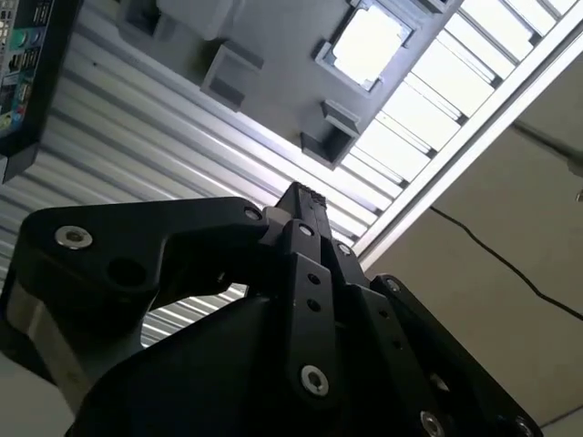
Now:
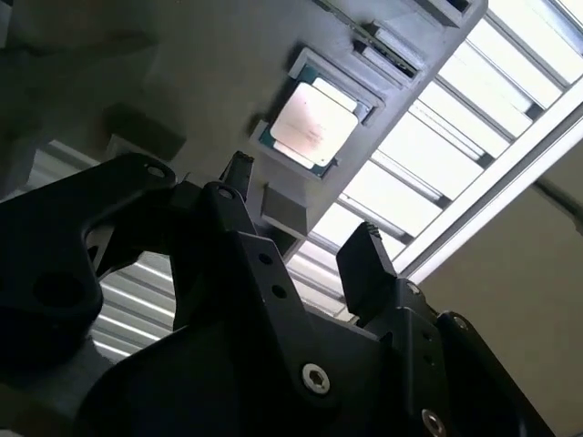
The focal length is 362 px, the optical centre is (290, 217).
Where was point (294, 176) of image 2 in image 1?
[348, 90]
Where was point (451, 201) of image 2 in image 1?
[467, 120]
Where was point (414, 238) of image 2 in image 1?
[436, 152]
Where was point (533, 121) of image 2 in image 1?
[533, 47]
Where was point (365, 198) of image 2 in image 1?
[400, 115]
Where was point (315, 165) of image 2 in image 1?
[366, 80]
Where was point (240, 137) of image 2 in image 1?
[307, 58]
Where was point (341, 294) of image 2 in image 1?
[375, 206]
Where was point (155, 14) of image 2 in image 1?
out of view
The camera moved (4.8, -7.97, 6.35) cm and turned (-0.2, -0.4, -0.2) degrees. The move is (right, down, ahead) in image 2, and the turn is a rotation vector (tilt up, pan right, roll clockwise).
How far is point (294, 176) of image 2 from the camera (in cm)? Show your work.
In image 1: (348, 90)
Lens distortion: small
Without the rotation = (348, 90) rotated by (0.2, 0.4, 0.2) degrees = (351, 89)
Disparity in y = 89 − 176 = -87 px
Pixels from centre = 89 − 217 = -128 px
Depth = (focal length × move down − pixels from centre × move ahead) ÷ disparity = (362 × (-7.97) − (-128) × 6.35) ÷ (-87) = (-2885.14 − (-812.8)) ÷ (-87) = -2072.34 ÷ (-87) = 23.8 cm
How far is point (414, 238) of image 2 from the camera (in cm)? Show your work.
In image 1: (436, 152)
Lens distortion: small
Without the rotation = (436, 152) rotated by (0.2, 0.4, 0.2) degrees = (439, 151)
Disparity in y = 151 − 238 = -87 px
Pixels from centre = 151 − 217 = -66 px
Depth = (focal length × move down − pixels from centre × move ahead) ÷ disparity = (362 × (-7.97) − (-66) × 6.35) ÷ (-87) = (-2885.14 − (-419.1)) ÷ (-87) = -2466.04 ÷ (-87) = 28.3 cm
